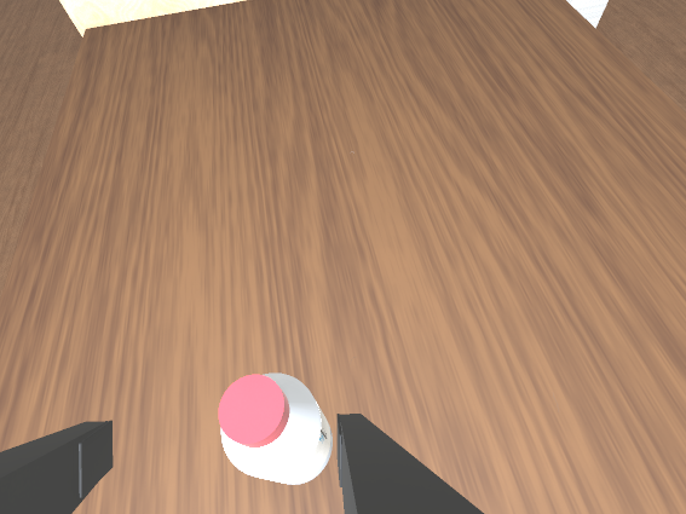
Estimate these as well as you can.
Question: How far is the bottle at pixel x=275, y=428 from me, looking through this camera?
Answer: ~0.167 meters

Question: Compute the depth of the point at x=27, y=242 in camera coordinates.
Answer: ~0.388 meters

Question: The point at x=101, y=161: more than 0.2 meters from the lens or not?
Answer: yes

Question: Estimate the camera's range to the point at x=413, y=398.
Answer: ~0.281 meters

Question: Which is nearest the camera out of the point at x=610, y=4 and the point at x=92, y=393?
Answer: the point at x=92, y=393

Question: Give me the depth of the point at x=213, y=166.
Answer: ~0.429 meters

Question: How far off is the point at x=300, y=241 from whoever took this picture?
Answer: ~0.365 meters

